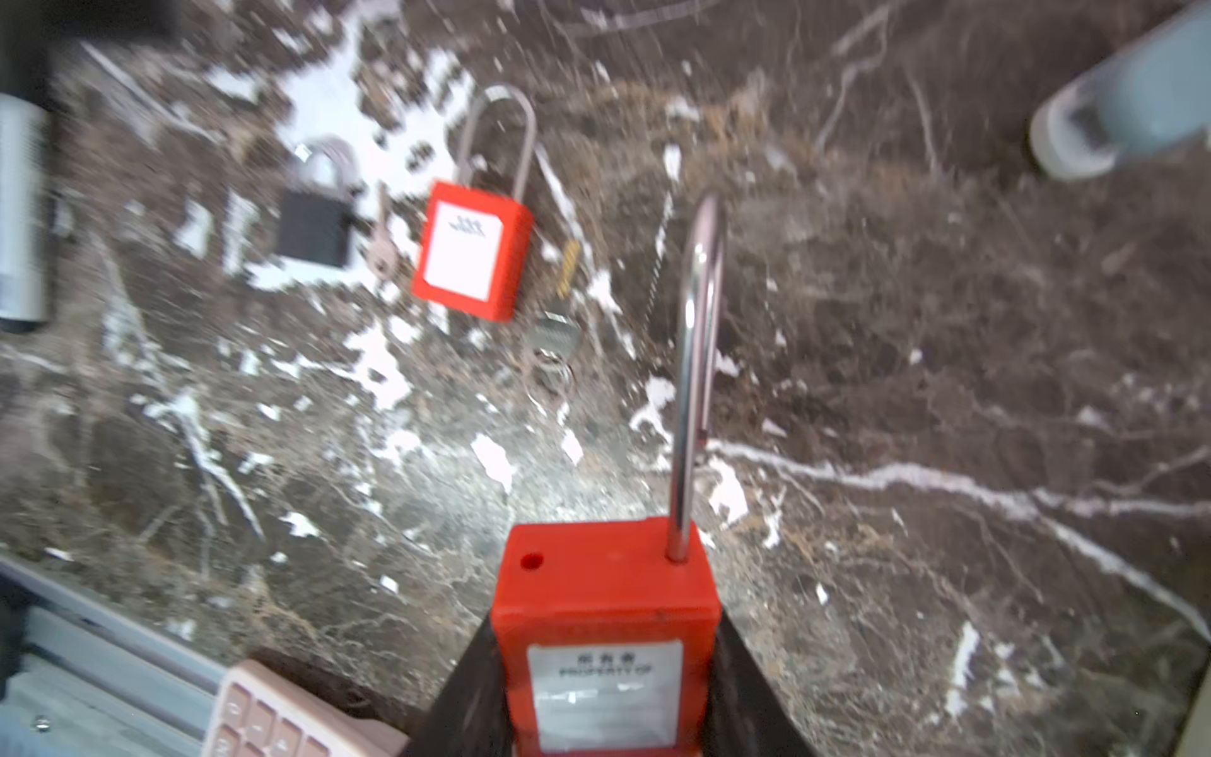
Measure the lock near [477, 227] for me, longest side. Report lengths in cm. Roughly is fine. Probably 9 centimetres.
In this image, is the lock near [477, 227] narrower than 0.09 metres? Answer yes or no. yes
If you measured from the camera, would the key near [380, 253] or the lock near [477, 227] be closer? The closer one is the lock.
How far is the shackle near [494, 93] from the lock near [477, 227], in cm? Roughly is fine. The distance is about 6 centimetres.
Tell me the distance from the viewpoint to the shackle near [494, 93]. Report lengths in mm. About 183 millimetres.
